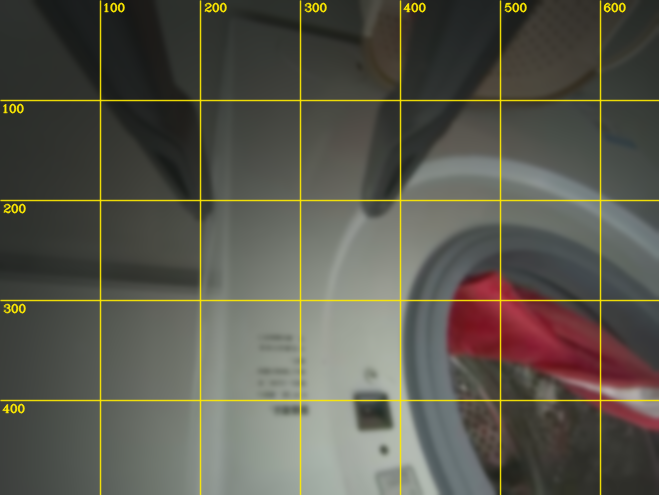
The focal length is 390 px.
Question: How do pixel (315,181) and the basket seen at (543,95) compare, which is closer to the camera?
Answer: pixel (315,181)

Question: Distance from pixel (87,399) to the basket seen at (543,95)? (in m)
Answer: about 0.895 meters

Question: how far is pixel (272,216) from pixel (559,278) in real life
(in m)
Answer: about 0.326 meters

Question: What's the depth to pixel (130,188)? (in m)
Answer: about 0.700 meters

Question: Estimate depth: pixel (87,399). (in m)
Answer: about 0.709 meters

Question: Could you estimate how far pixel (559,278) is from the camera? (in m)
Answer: about 0.426 meters

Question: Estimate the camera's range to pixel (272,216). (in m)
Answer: about 0.288 meters

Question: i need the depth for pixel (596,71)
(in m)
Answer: about 0.431 meters

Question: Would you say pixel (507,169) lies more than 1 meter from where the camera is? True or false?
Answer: false

